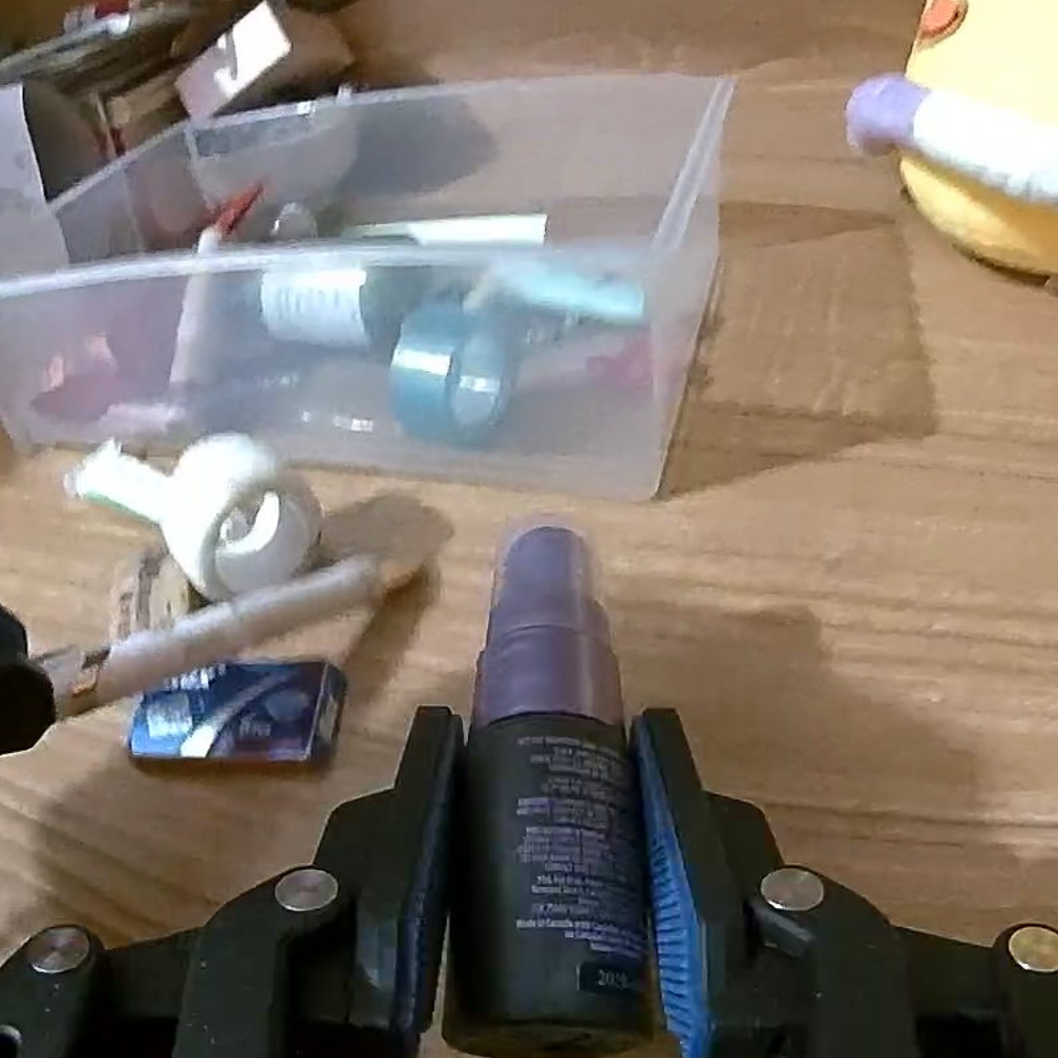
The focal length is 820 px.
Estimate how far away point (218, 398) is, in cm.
23.4
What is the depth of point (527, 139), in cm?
30.1
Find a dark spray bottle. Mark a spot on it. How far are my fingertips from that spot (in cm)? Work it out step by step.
Where the fingertips would meet: pixel (544, 761), depth ≈ 12.9 cm
Dark spray bottle: pixel (549, 883), depth ≈ 9.0 cm
Ahead = object depth - fingertip depth = 9.0 - 12.9 = -3.9 cm
Right of the fingertips ≈ 0.0 cm
Down from the fingertips ≈ 0.4 cm
Total distance = √(ahead² + right² + down²) = √((-3.9)² + 0.0² + 0.4²) = 3.9 cm
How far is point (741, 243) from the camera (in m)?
0.323
